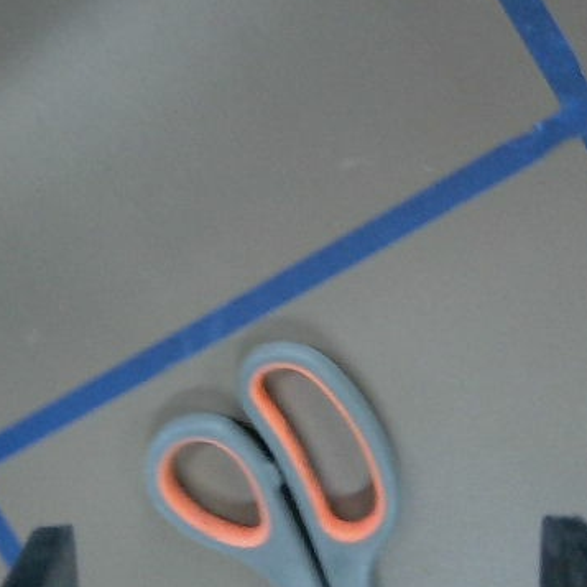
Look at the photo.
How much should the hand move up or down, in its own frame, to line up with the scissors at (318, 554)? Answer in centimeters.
Down by 4.6 centimeters.
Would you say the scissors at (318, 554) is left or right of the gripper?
Right.
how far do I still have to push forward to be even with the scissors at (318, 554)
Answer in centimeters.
About 8.5 centimeters.
